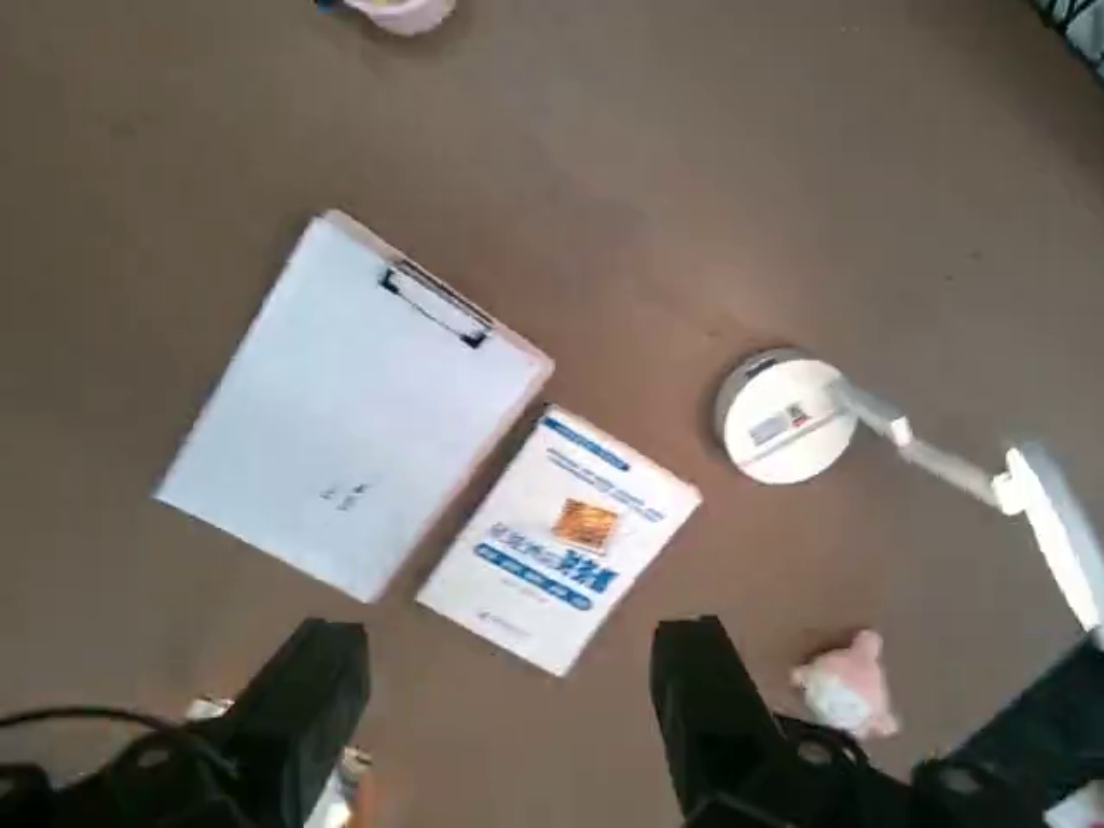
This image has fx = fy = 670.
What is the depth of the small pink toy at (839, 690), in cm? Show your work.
Real size ~ 8.3 cm
Opposite edges: (804, 697), (885, 681)
Size in the image = sqrt((885 - 804)**2 + (697 - 681)**2) = 83 px
Depth = focal length * real size / size in the image = 670 * 8.3 / 83 = 67.0 cm
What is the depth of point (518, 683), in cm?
71.4
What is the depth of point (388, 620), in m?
0.67
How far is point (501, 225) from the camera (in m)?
0.53
